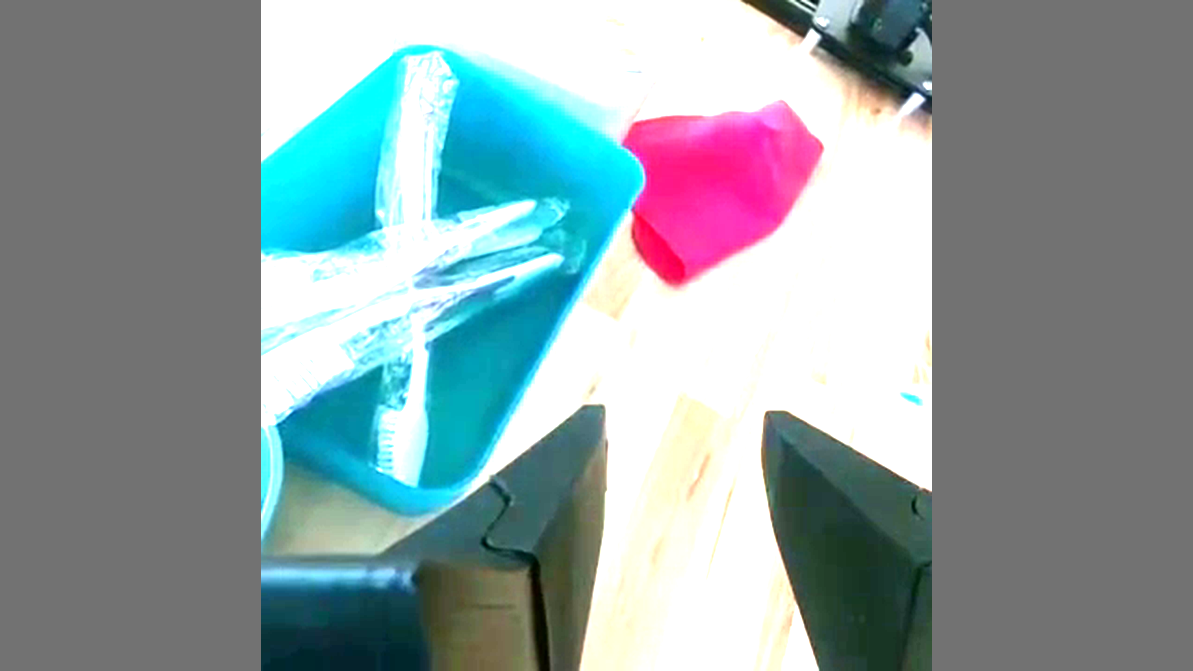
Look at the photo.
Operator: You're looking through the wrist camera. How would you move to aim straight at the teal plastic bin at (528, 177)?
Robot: The move is 6.5 cm to the left and 2.8 cm up.
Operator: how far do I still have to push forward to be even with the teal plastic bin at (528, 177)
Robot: Looks like 22.7 cm.
